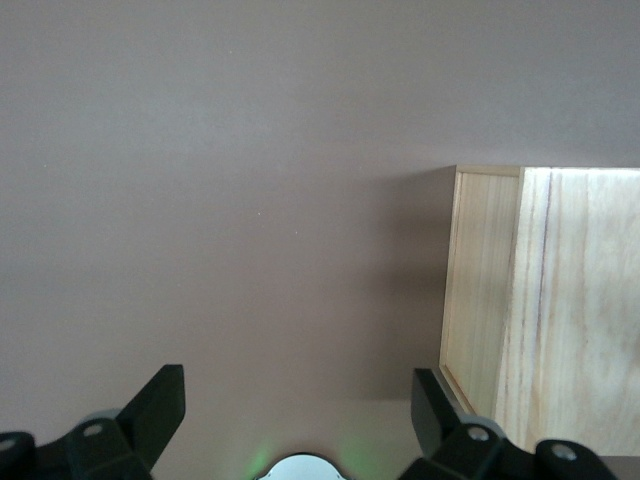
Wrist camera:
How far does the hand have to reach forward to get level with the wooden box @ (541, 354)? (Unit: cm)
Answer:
Along where the gripper points, the separation between its tips and the wooden box @ (541, 354) is 27.1 centimeters.
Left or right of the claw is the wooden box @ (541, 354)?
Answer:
To grasp the wooden box @ (541, 354), the jaws have to slide right.
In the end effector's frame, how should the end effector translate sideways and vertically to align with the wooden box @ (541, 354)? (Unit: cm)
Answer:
The sideways and vertical offset from the gripper's axis to the wooden box @ (541, 354) is 26.0 centimeters to the right and 8.8 centimeters down.
